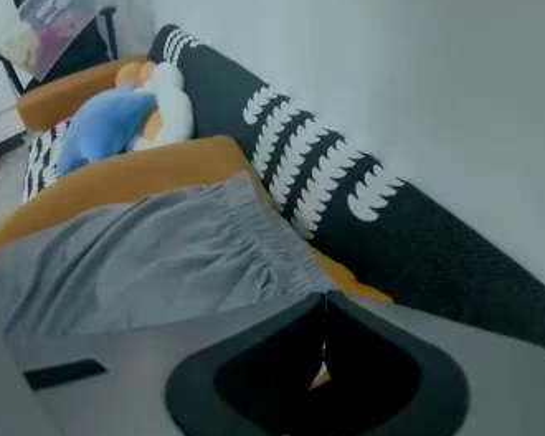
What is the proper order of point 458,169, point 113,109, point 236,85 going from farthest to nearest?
point 113,109, point 236,85, point 458,169

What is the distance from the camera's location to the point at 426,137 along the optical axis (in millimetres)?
228

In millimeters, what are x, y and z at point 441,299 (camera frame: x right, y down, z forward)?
(178, 97, 231)

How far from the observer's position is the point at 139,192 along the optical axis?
317mm

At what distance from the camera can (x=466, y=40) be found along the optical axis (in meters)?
0.140

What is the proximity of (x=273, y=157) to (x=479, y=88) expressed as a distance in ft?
0.986

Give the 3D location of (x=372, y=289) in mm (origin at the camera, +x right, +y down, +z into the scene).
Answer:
(99, 77, 243)

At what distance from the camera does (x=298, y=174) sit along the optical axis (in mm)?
353

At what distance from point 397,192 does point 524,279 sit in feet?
0.578

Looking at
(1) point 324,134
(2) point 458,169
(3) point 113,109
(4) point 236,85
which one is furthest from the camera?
(3) point 113,109

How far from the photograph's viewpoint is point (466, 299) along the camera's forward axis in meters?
0.213

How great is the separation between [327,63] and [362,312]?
324 millimetres

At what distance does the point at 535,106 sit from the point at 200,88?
24.87 inches

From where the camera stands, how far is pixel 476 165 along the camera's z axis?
193 mm

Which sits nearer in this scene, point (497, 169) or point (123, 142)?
point (497, 169)

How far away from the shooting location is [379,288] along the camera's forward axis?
0.936 ft

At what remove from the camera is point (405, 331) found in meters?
0.073

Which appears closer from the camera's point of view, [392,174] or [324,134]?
[392,174]

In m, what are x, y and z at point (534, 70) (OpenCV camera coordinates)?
(0.202, -0.112, 0.105)

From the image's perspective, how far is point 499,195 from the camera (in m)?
0.185

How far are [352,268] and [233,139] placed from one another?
1.075ft

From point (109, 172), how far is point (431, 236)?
0.423 meters

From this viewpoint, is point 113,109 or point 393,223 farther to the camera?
point 113,109
